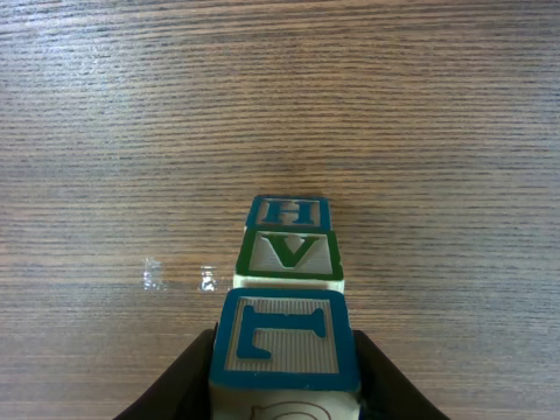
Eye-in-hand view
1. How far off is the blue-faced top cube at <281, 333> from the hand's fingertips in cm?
1.5 centimeters.
